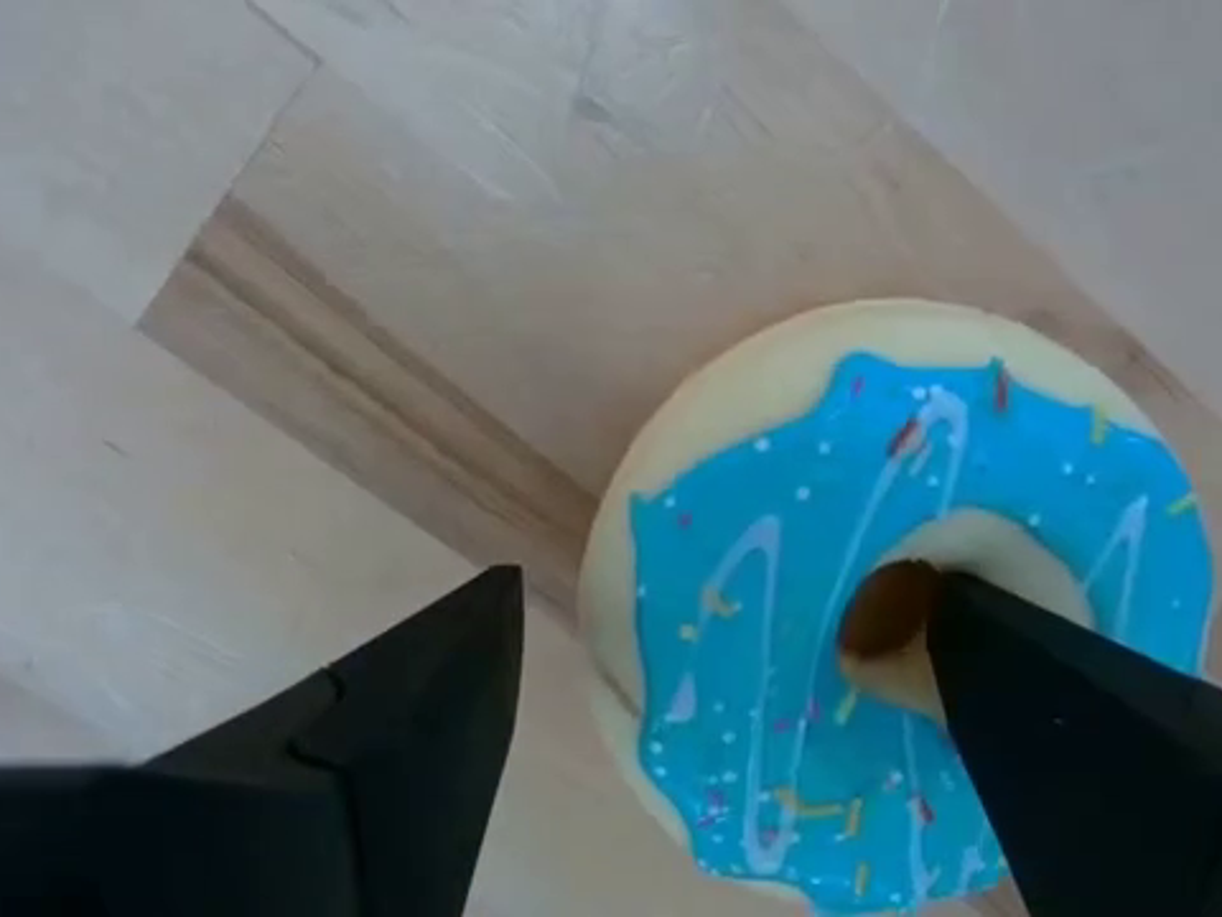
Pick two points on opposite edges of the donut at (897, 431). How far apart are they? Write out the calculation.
Actual size ≈ 7.9 cm
Edge pixels: (662, 822), (1088, 367)
Size in pixels = √((1088 - 662)² + (822 - 367)²) = 623 px
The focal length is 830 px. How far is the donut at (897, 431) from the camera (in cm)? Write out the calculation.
Distance from the camera = focal length · actual size / size in pixels = 830 · 7.9 / 623 = 10.5 cm
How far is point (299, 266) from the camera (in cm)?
11.2
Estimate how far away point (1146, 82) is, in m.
0.12
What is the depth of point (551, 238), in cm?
11.4
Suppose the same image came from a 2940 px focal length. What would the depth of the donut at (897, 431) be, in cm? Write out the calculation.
Distance from the camera = focal length · actual size / size in pixels = 2940 · 7.9 / 623 = 37.3 cm
